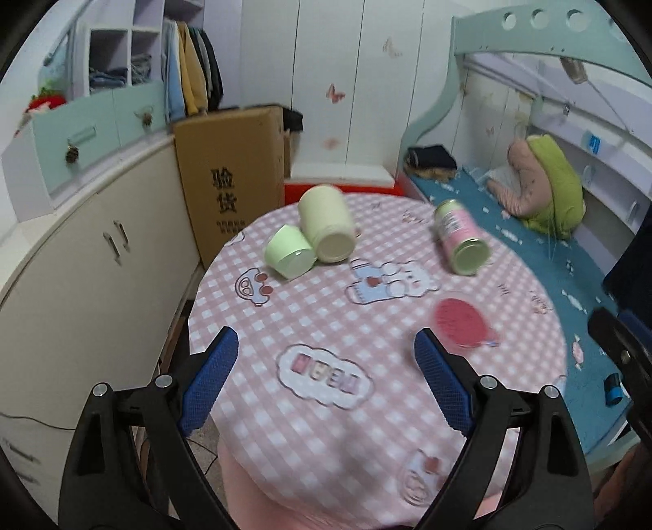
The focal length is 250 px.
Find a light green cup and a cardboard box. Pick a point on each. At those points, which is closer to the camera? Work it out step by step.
Light green cup: pixel (290, 256), depth ≈ 30.3 cm
Cardboard box: pixel (229, 153), depth ≈ 90.4 cm
Comparison: 30.3 < 90.4
Closer to the camera: light green cup
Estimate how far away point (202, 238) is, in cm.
118.2
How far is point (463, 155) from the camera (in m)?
1.609
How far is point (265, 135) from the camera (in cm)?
87.2
